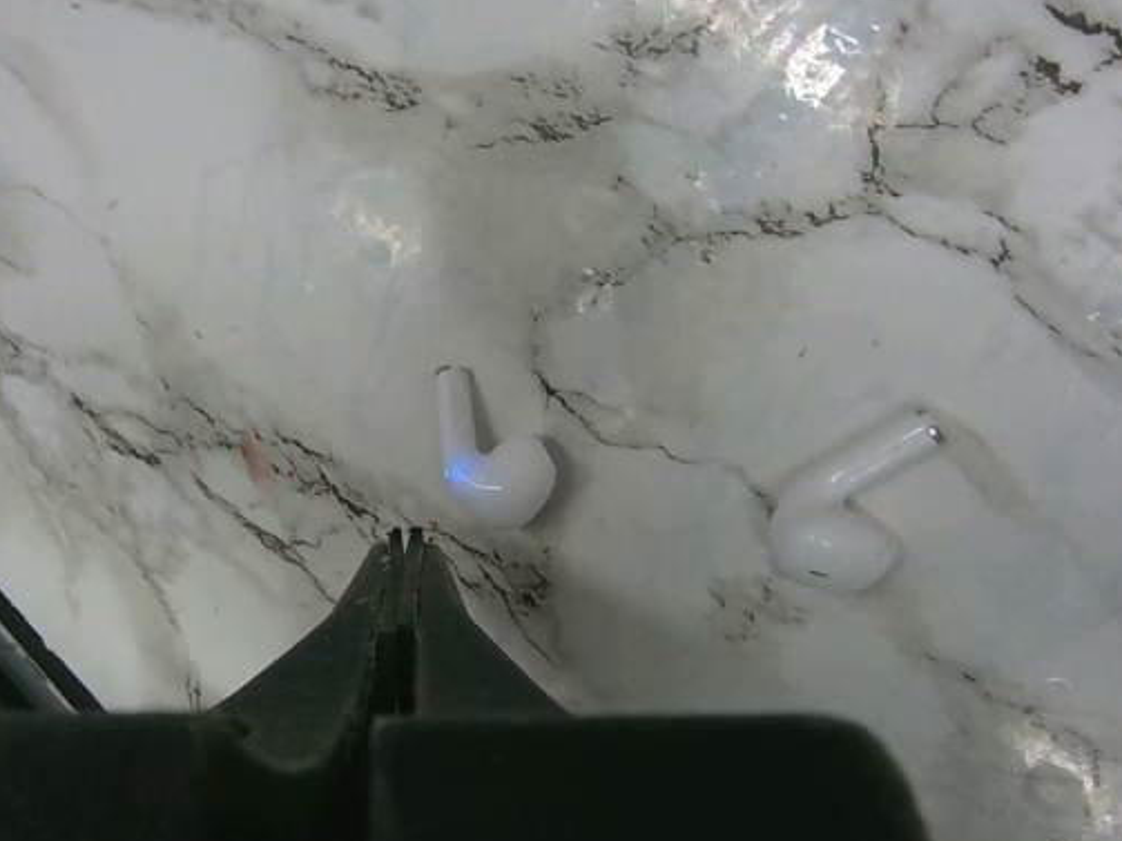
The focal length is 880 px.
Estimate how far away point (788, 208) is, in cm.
13.5
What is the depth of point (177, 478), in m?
0.203
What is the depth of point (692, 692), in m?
0.158
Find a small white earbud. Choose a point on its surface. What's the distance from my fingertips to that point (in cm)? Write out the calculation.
Where the fingertips would meet: at (409, 567), depth ≈ 14.9 cm
Small white earbud: at (500, 485), depth ≈ 15.4 cm
Forward = object depth - fingertip depth = 15.4 - 14.9 = 0.5 cm
Right of the fingertips ≈ 1.6 cm
Down from the fingertips ≈ -1.4 cm
Distance = √(forward² + right² + down²) = √(0.5² + 1.6² + (-1.4)²) = 2.2 cm
